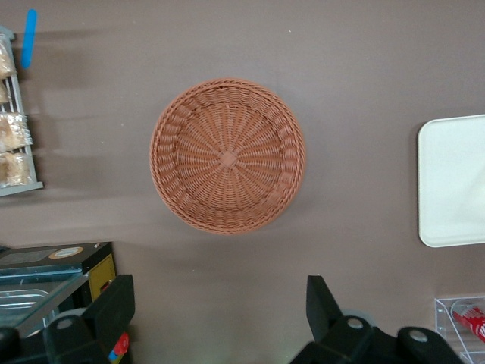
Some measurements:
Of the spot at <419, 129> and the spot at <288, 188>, the spot at <288, 188> is higher.
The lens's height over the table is 0.61 m.
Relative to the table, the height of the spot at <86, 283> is 0.12 m.
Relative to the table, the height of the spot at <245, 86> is 0.05 m.
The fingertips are 0.45 m off the table.
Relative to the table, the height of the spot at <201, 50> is 0.00 m.
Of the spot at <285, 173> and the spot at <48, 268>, the spot at <285, 173> is lower.
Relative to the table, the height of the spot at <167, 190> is 0.05 m.
